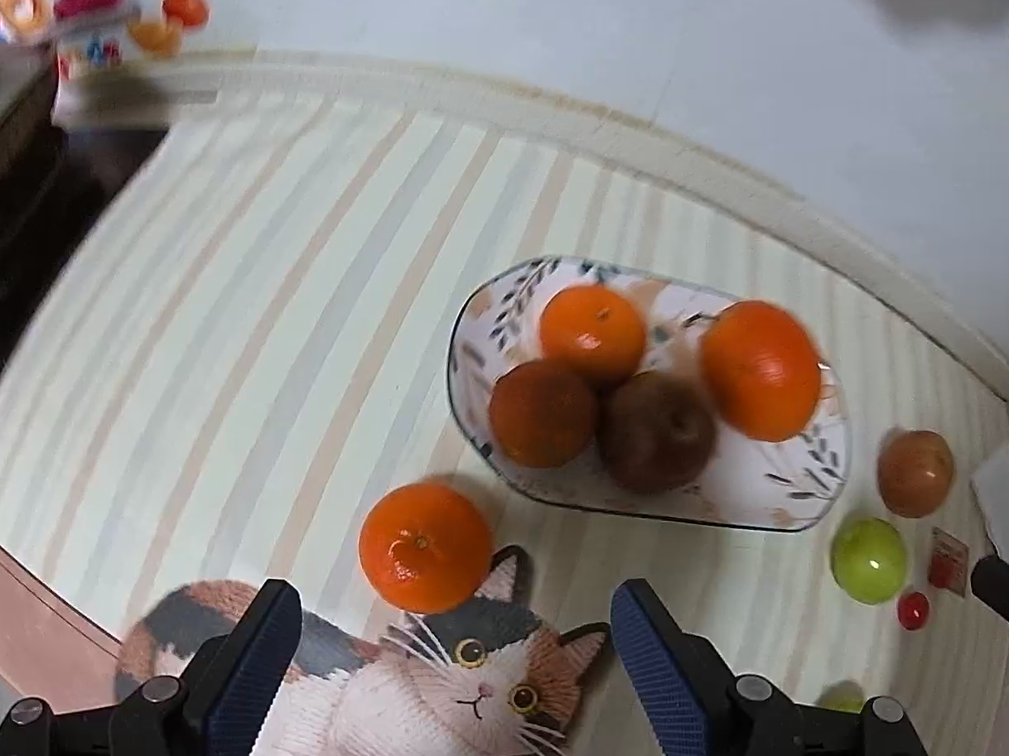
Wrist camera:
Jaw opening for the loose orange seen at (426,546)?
about 6.3 cm

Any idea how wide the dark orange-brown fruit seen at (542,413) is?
about 5.5 cm

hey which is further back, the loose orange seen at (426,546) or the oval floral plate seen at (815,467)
the oval floral plate

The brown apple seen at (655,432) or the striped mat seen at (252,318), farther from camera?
the striped mat

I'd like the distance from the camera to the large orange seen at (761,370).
about 23.8 cm

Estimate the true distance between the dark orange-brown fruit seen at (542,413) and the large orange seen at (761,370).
about 12.8 cm

